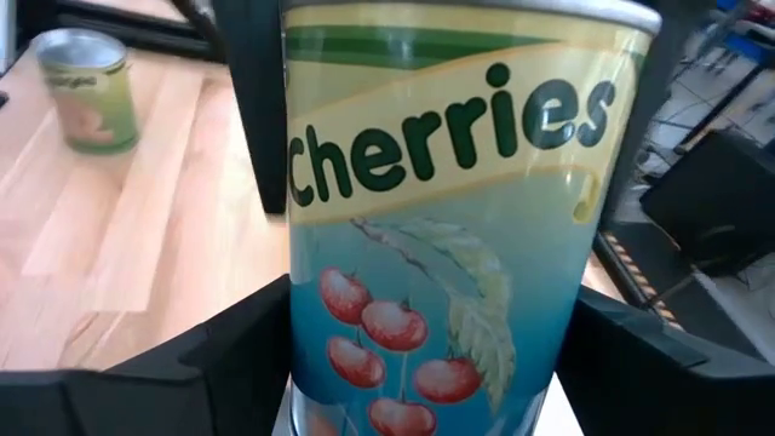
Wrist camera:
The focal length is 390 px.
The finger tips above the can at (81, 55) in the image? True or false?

False.

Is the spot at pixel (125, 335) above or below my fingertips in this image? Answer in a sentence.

The spot at pixel (125, 335) appears below the fingertips in the image.

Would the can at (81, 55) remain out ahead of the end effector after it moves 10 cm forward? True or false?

True.

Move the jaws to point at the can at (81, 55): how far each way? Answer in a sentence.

Adjust 28.3 cm to the left and 7.2 cm up.

